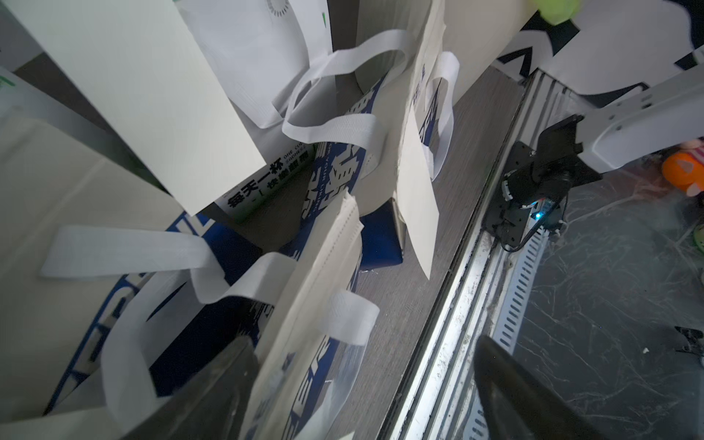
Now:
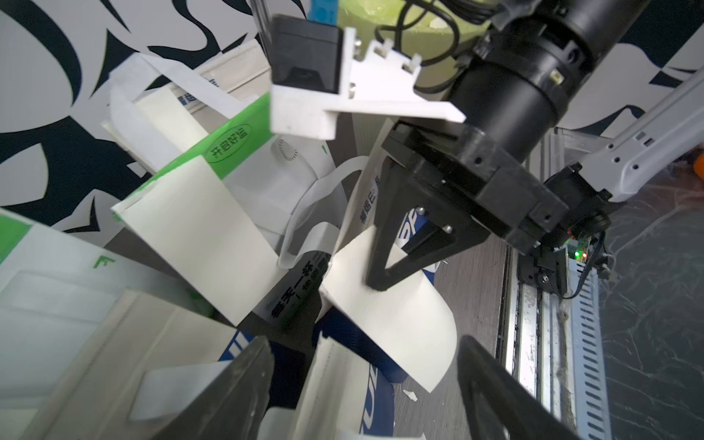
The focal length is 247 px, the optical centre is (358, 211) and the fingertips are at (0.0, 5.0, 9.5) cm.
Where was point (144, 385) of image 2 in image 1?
[57, 240]
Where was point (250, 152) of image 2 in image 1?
out of view
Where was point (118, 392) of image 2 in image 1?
[19, 241]
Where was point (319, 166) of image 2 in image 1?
[314, 42]
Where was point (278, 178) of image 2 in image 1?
[260, 34]
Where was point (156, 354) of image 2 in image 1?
[72, 207]
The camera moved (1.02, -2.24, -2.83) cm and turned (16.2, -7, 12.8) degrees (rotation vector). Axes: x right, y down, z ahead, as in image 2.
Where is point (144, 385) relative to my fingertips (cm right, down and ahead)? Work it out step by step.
In image 1: (57, 240)
Lens distortion: small
Without the rotation = (57, 240) rotated by (-16.2, 7, -12.8) degrees = (116, 370)
Shift in x = 116 - 144 = -28 px
Pixels from centre = 116 - 358 = -242 px
Depth = (focal length × move right - pixels from centre × move ahead) / shift = (247 × 1.02 - (-242) × (-2.83)) / (-28) = (251.94 - 684.86) / (-28) = -432.92 / (-28) = 15.5 cm
Right of the camera ≈ -13.6 cm
Down from the camera ≈ 10.2 cm
From the fingertips = (right, down, depth) - fingertips = (-13.6, 10.2, 15.5) - (0.0, 5.0, 9.5) = (-13.6, 5.2, 6.0) cm
Would the fingertips close on that exact spot? no
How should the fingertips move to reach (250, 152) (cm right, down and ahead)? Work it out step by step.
In image 1: out of view, so can't triangulate
Estimated depth ≈ 24.7 cm
Right of the camera ≈ -10.9 cm
Down from the camera ≈ -5.6 cm
From the fingertips = (right, down, depth) - fingertips = (-10.9, -5.6, 24.7) - (0.0, 5.0, 9.5) = (-10.9, -10.6, 15.2) cm
Would the fingertips close on that exact spot? no
